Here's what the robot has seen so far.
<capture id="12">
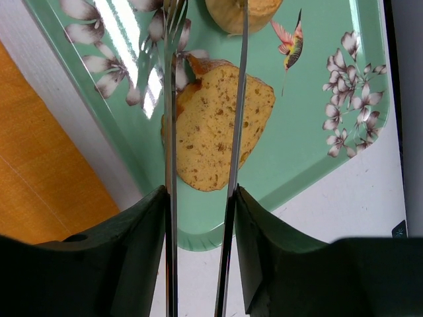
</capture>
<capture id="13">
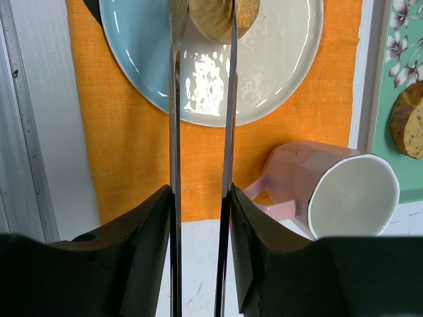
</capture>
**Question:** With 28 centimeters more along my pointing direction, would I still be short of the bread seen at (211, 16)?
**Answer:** No

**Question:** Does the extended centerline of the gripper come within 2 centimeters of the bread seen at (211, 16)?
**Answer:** No

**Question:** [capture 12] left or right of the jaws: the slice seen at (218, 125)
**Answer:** right

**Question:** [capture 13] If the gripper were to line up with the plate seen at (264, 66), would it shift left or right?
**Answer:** right

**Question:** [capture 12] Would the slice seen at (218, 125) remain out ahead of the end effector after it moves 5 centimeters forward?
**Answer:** Yes

